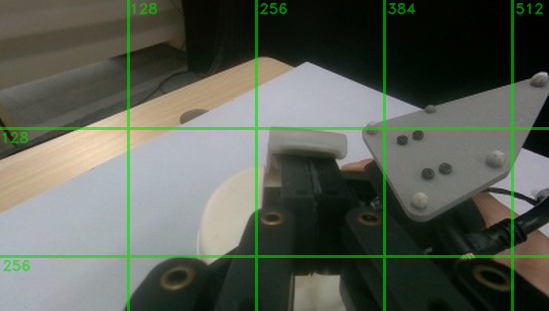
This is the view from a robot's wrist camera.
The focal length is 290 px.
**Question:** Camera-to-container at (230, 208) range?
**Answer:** Roughly 5.4 inches.

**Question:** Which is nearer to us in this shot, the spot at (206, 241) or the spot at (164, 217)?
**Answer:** the spot at (206, 241)

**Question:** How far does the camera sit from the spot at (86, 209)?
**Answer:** 10.4 inches or so.

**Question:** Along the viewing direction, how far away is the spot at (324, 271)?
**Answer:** I'd estimate 3.2 inches.

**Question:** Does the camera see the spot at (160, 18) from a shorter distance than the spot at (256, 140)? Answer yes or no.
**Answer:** No.

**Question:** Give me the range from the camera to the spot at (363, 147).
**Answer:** The camera is 14.8 inches from the spot at (363, 147).

